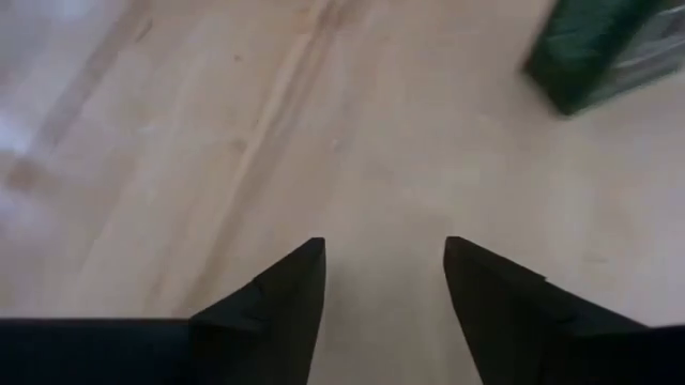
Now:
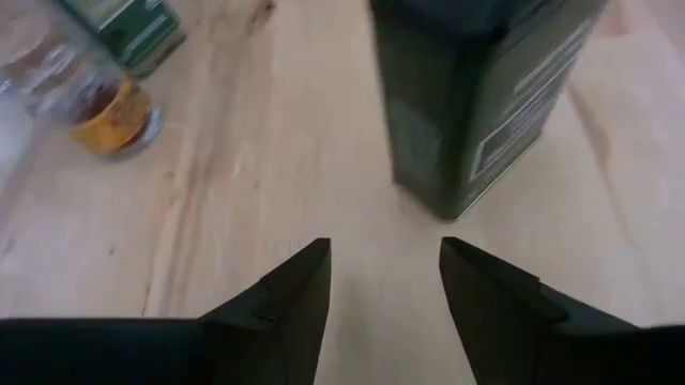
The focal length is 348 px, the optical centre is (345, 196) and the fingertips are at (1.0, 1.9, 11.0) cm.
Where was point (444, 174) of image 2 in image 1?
[590, 62]
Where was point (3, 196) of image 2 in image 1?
out of view
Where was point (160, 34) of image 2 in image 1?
out of view
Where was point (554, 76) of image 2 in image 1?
out of view
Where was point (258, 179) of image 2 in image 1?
[388, 34]
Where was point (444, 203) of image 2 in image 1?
[567, 99]
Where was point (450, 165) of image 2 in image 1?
[603, 50]
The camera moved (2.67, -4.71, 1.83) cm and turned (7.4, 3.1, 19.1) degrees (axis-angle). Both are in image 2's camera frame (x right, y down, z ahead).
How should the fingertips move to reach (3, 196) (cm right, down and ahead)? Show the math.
Match in image 1: out of view, so can't triangulate
Depth by eye ≈ 17.9 cm
Right of the camera ≈ -17.8 cm
Down from the camera ≈ 0.0 cm
Offset = (right, down, depth) − fingertips = (-17.8, 0.0, 17.9) − (1.0, 1.9, 11.0) = (-18.8, -1.9, 6.9) cm
Between the fingers? no
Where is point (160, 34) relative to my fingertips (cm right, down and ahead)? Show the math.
Match in image 1: out of view, so can't triangulate
Depth by eye ≈ 19.2 cm
Right of the camera ≈ -10.4 cm
Down from the camera ≈ -9.1 cm
Offset = (right, down, depth) − fingertips = (-10.4, -9.1, 19.2) − (1.0, 1.9, 11.0) = (-11.4, -11.0, 8.2) cm
Between the fingers? no
